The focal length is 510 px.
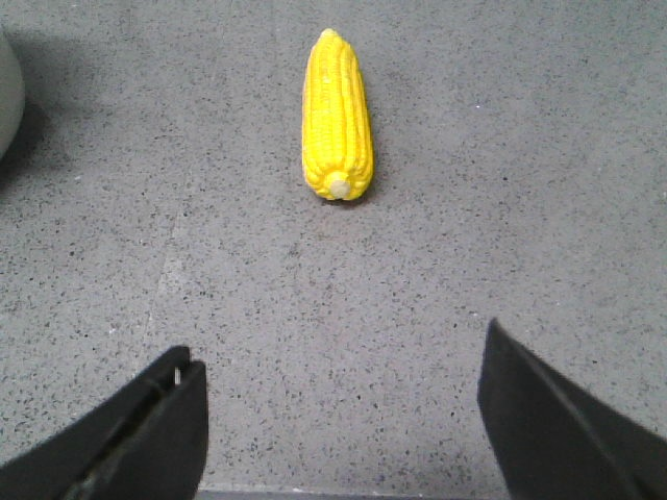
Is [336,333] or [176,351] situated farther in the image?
[336,333]

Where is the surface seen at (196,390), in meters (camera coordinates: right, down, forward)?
(-0.028, 0.032, 0.108)

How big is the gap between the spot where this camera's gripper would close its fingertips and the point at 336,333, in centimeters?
19.5

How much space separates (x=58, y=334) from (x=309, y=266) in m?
0.156

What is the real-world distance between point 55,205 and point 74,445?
33.3 centimetres

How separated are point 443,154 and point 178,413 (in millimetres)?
337

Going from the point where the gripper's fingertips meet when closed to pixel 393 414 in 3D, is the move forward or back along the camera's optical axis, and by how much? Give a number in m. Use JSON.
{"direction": "forward", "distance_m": 0.166}

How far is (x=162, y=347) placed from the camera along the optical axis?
11.97 inches

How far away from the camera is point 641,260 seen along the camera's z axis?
1.123 ft

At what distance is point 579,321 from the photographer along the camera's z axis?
1.038ft

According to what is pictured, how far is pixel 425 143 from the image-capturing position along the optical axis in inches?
16.01

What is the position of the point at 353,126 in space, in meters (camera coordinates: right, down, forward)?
(0.016, -0.076, 0.350)

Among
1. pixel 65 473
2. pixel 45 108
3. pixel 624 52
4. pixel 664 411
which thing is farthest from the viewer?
pixel 624 52

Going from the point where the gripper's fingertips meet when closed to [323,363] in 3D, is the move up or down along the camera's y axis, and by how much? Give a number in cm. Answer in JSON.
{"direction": "down", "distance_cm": 4.1}

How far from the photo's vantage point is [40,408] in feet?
0.927

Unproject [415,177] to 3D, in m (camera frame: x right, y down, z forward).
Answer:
(0.064, -0.045, 0.385)

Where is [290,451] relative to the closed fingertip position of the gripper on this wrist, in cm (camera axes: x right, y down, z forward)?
(-2.4, 8.0, 15.4)

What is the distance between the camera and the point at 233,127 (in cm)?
41.5

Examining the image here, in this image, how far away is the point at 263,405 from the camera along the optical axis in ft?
0.933

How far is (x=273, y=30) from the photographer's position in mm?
495

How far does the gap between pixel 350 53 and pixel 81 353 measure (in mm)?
290

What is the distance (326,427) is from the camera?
27.8 cm

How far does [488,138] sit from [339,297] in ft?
0.619

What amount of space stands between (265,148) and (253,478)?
0.779 ft

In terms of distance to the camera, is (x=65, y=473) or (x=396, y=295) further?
(x=396, y=295)

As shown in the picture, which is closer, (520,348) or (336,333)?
(520,348)

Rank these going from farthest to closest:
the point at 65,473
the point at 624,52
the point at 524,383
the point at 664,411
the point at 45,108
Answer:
the point at 624,52 → the point at 45,108 → the point at 664,411 → the point at 524,383 → the point at 65,473
